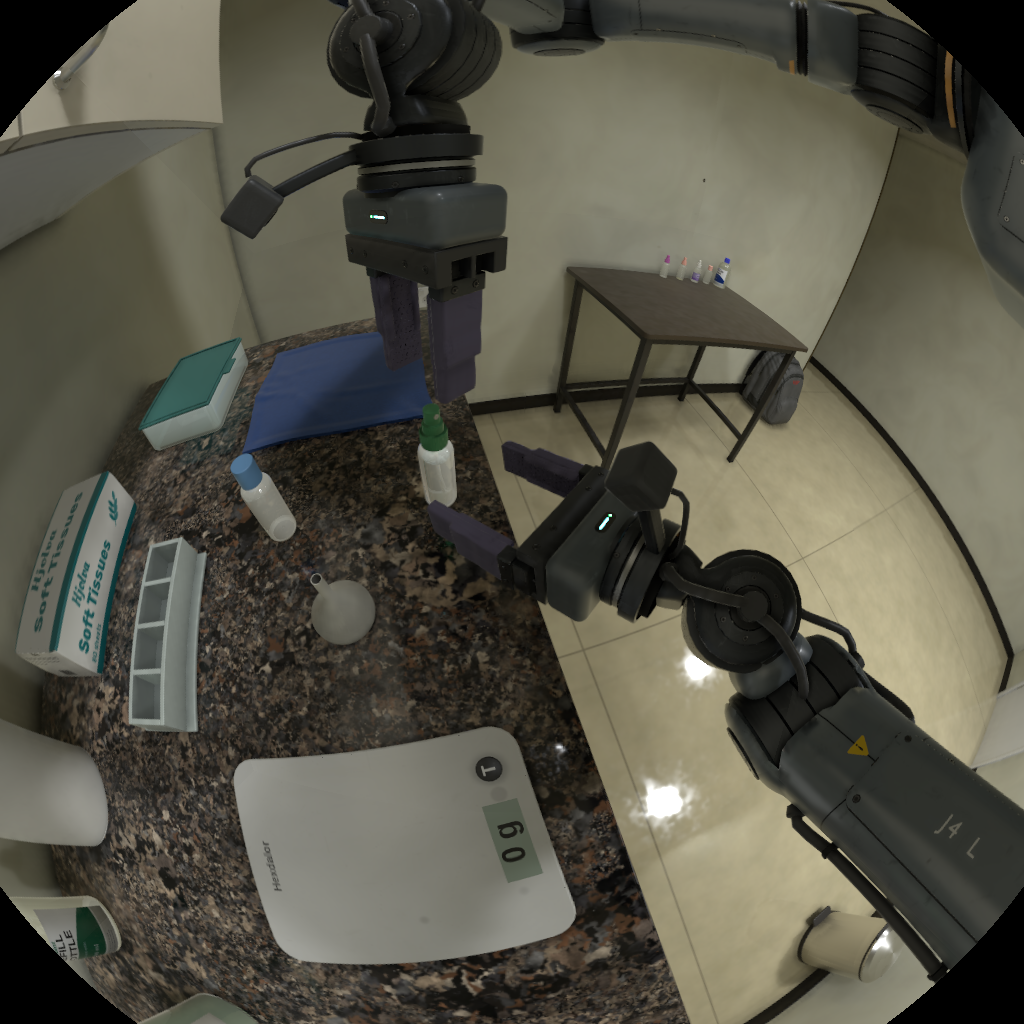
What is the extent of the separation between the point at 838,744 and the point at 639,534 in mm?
165

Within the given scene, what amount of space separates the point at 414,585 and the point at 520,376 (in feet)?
5.192

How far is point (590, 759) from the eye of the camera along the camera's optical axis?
0.234 m

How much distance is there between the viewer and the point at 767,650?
161 millimetres

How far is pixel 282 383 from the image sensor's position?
47.1 centimetres

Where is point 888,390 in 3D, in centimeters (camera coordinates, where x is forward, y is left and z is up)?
(207.8, -332.7, 107.4)

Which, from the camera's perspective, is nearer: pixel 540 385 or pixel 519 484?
pixel 519 484

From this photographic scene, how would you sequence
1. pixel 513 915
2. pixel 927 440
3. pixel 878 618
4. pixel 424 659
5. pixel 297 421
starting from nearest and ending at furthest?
1. pixel 513 915
2. pixel 424 659
3. pixel 297 421
4. pixel 878 618
5. pixel 927 440

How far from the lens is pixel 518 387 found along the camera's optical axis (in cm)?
177.5

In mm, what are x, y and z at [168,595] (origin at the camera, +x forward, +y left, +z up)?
(239, 307, -75)

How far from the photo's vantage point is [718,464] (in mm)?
1760

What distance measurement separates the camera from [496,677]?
0.270 m

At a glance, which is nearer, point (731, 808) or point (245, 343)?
point (731, 808)

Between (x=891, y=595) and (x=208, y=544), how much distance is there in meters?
2.641

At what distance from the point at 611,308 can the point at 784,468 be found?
1488mm

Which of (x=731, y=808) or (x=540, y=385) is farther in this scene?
(x=540, y=385)

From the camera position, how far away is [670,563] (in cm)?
19.7

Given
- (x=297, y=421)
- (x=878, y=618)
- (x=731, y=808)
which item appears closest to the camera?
(x=297, y=421)

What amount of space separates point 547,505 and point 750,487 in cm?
108.8

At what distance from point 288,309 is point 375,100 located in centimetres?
141.6

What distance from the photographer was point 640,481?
0.155 meters

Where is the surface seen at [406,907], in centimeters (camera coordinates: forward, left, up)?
(14.5, 6.9, -25.7)

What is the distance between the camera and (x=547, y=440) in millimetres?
1755
